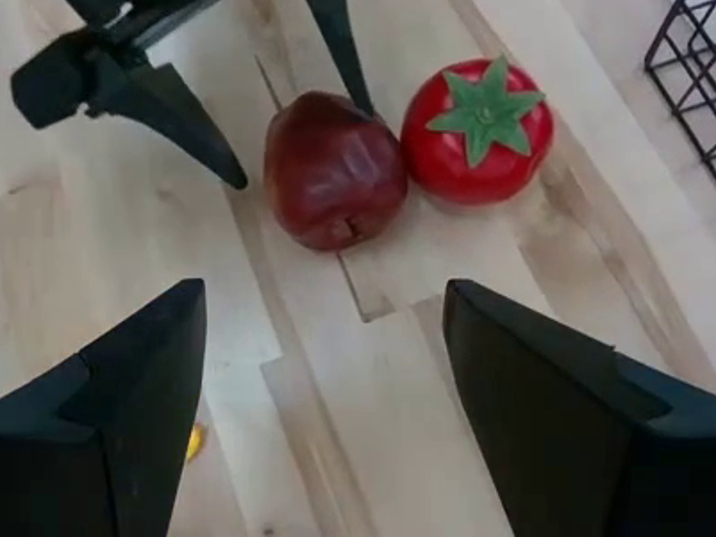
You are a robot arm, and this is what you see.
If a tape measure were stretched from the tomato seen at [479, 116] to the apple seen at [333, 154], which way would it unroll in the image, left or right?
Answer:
left
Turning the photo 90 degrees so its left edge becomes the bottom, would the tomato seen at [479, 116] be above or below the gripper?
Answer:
above
